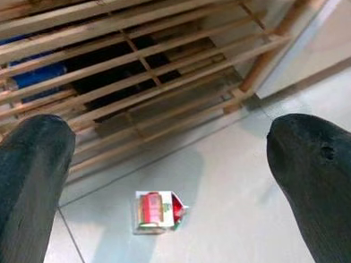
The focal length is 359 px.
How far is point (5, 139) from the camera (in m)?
0.08
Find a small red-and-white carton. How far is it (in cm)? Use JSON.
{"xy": [157, 213], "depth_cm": 69.3}
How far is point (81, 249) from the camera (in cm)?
69.8
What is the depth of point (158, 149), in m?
0.84
